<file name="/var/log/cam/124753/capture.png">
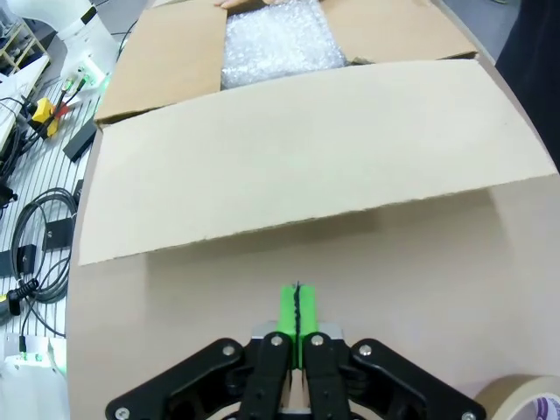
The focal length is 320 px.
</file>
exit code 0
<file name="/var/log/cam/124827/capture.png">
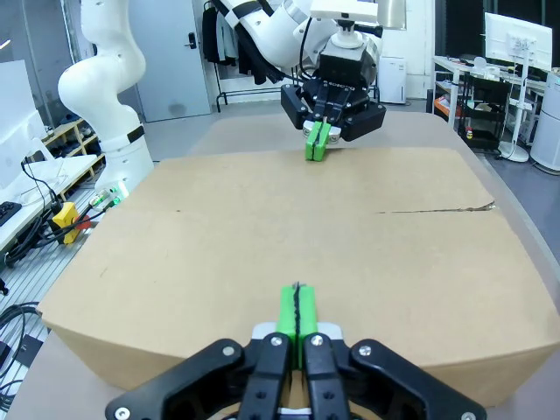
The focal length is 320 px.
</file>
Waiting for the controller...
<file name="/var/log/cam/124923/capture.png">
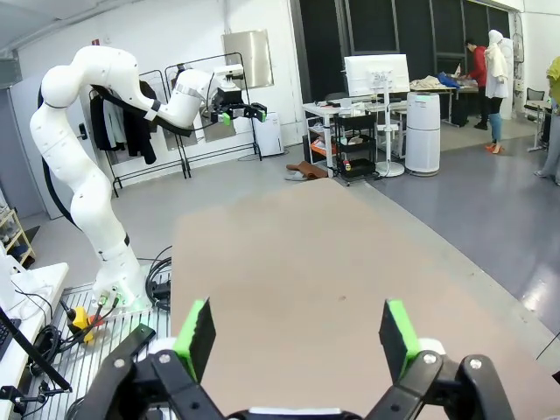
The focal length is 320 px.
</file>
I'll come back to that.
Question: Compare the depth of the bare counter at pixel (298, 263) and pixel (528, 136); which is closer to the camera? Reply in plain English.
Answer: Of the bare counter at pixel (298, 263) and pixel (528, 136), the lower depth value goes to the bare counter at pixel (298, 263).

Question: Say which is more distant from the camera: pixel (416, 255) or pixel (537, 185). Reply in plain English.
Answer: Between pixel (416, 255) and pixel (537, 185), the object deeper in the scene is pixel (537, 185).

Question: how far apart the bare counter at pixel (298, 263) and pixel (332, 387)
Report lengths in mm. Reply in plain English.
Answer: distance from the bare counter at pixel (298, 263) to pixel (332, 387) is roughly 336 millimetres

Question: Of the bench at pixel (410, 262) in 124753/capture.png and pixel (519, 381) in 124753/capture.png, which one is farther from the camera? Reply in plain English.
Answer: Comparing how far pixel (519, 381) in 124753/capture.png and the bench at pixel (410, 262) in 124753/capture.png are from the camera, the farther is the bench at pixel (410, 262) in 124753/capture.png.

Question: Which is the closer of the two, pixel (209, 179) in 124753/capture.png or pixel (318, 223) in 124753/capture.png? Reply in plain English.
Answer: Looking at pixel (209, 179) in 124753/capture.png and pixel (318, 223) in 124753/capture.png, the camera sits closer to pixel (209, 179) in 124753/capture.png.

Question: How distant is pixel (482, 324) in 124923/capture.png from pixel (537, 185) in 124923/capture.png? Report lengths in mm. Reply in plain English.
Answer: A straight line from pixel (537, 185) in 124923/capture.png to pixel (482, 324) in 124923/capture.png would be 3272 millimetres long.

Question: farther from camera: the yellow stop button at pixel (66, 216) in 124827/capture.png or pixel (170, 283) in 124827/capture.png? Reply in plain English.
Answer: Comparing pixel (170, 283) in 124827/capture.png and the yellow stop button at pixel (66, 216) in 124827/capture.png, the more distant object is the yellow stop button at pixel (66, 216) in 124827/capture.png.

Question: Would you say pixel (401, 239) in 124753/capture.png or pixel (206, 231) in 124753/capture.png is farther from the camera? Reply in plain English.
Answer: Comparing how far pixel (401, 239) in 124753/capture.png and pixel (206, 231) in 124753/capture.png are from the camera, the farther is pixel (401, 239) in 124753/capture.png.

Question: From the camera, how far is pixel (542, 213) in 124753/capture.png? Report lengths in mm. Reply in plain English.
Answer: The camera sees pixel (542, 213) in 124753/capture.png at a depth of 251 millimetres.

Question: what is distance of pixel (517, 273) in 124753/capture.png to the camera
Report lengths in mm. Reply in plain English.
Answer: The depth of pixel (517, 273) in 124753/capture.png is 235 millimetres.

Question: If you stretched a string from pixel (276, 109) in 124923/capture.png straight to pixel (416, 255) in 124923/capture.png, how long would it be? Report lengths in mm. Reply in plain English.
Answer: The Euclidean distance from pixel (276, 109) in 124923/capture.png to pixel (416, 255) in 124923/capture.png measures 3887 millimetres.

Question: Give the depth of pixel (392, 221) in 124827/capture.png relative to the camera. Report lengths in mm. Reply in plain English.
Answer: Pixel (392, 221) in 124827/capture.png has a depth from the camera of 223 millimetres.

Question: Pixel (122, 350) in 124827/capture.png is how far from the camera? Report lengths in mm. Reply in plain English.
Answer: The z-distance from the camera to pixel (122, 350) in 124827/capture.png is 159 millimetres.

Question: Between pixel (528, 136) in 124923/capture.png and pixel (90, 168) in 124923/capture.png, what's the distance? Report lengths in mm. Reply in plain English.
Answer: The real-world distance between pixel (528, 136) in 124923/capture.png and pixel (90, 168) in 124923/capture.png is approximately 5922 millimetres.

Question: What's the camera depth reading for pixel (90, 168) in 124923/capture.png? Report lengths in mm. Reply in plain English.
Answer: Measured from the camera, pixel (90, 168) in 124923/capture.png is 704 millimetres away.

